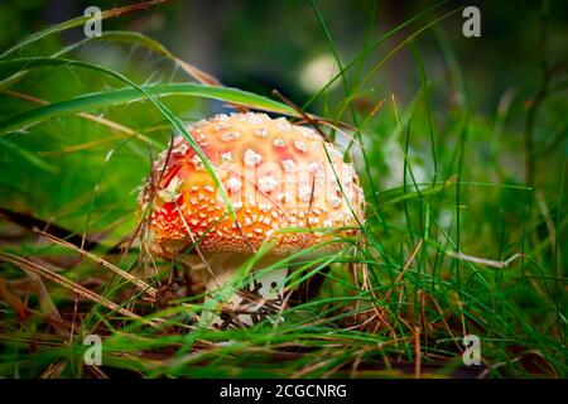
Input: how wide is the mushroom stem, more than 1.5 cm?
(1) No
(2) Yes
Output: (2) Yes
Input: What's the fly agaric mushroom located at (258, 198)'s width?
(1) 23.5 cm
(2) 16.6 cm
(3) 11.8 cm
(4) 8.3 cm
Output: (4) 8.3 cm
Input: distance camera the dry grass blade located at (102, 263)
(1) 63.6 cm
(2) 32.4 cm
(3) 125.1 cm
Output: (2) 32.4 cm
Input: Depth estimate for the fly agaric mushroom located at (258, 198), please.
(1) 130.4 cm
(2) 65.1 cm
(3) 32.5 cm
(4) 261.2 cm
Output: (3) 32.5 cm
